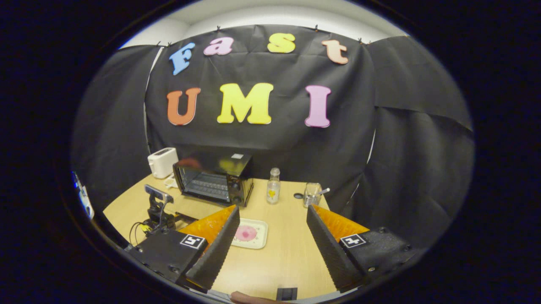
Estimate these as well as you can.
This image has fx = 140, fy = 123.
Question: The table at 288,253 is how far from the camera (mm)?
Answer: 339mm

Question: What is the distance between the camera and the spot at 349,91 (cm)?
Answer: 69.4cm

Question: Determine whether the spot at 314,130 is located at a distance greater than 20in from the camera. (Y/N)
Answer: Y

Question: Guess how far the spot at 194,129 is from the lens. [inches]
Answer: 31.6in

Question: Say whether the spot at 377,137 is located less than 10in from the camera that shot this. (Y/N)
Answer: N

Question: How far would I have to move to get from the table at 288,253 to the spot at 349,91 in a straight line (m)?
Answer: 1.036m

